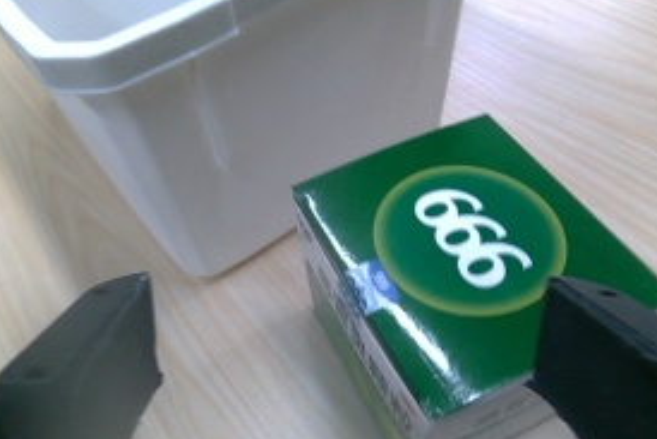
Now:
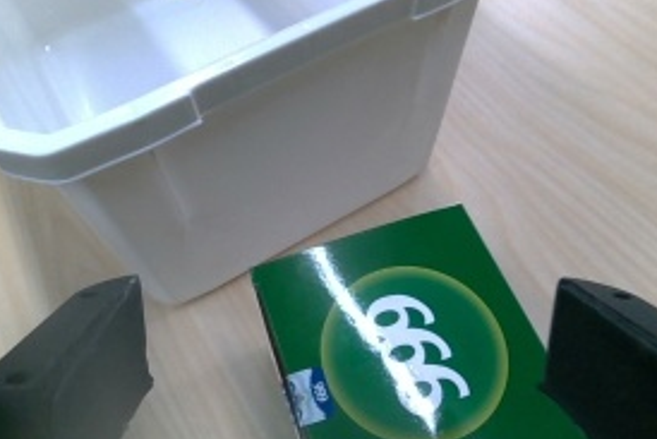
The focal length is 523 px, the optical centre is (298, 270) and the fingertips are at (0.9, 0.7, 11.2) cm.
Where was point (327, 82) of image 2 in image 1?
[347, 8]
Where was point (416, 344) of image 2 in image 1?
[469, 228]
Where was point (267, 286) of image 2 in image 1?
[312, 197]
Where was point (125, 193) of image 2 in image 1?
[163, 117]
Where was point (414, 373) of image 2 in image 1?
[472, 252]
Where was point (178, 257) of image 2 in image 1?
[212, 211]
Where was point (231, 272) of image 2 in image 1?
[262, 238]
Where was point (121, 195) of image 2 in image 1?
[158, 119]
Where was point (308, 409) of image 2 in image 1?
[371, 297]
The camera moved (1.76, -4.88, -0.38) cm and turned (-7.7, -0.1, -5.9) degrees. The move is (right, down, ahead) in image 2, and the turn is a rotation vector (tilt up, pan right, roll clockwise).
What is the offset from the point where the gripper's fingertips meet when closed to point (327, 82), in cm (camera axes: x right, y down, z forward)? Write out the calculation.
In image 1: (347, 8)
Lens distortion: small
With the camera's turn undone = (347, 8) rotated by (7.7, 0.1, 5.9) degrees = (385, -80)
Disparity in y = -80 − 82 = -162 px
Pixels from centre = -80 − 270 = -350 px
Depth = (focal length × move down − pixels from centre × move ahead) ÷ disparity = (523 × (-4.88) − (-350) × (-0.38)) ÷ (-162) = (-2552.24 − 133) ÷ (-162) = -2685.24 ÷ (-162) = 16.6 cm
Right of the camera = (x − centre x) × depth ÷ focal length = (327 − 298) × 16.6 ÷ 523 = 0.9 cm
Down from the camera = (y − centre y) × depth ÷ focal length = (82 − 270) × 16.6 ÷ 523 = -6.0 cm
Offset = (right, down, depth) − fingertips = (0.9, -6.0, 16.6) − (0.9, 0.7, 11.2) = (0.0, -6.7, 5.4) cm
If I closed now, would that point be between the fingertips? no
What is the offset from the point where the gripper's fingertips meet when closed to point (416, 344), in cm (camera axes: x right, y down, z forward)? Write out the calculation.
In image 1: (469, 228)
Lens distortion: small
With the camera's turn undone = (469, 228) rotated by (7.7, 0.1, 5.9) degrees = (480, 175)
Disparity in y = 175 − 344 = -169 px
Pixels from centre = 175 − 270 = -95 px
Depth = (focal length × move down − pixels from centre × move ahead) ÷ disparity = (523 × (-4.88) − (-95) × (-0.38)) ÷ (-169) = (-2552.24 − 36.1) ÷ (-169) = -2588.34 ÷ (-169) = 15.3 cm
Right of the camera = (x − centre x) × depth ÷ focal length = (416 − 298) × 15.3 ÷ 523 = 3.5 cm
Down from the camera = (y − centre y) × depth ÷ focal length = (344 − 270) × 15.3 ÷ 523 = 2.2 cm
Offset = (right, down, depth) − fingertips = (3.5, 2.2, 15.3) − (0.9, 0.7, 11.2) = (2.6, 1.5, 4.1) cm
If I closed now, would that point be between the fingertips? no
